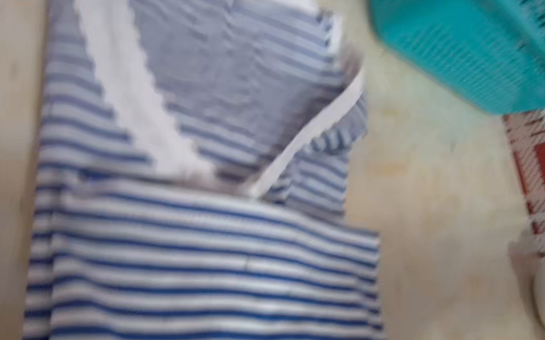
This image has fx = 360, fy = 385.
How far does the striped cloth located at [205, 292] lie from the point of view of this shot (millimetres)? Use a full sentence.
The depth of the striped cloth located at [205, 292] is 162 mm.
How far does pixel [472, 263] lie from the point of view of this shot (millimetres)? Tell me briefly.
The depth of pixel [472, 263] is 410 mm.
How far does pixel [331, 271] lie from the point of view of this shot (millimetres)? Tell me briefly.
The depth of pixel [331, 271] is 228 mm.
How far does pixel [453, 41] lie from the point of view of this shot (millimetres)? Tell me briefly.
The depth of pixel [453, 41] is 381 mm.
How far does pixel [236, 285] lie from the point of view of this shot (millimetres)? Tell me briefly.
The depth of pixel [236, 285] is 173 mm.
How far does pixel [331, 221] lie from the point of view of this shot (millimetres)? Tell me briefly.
The depth of pixel [331, 221] is 248 mm.
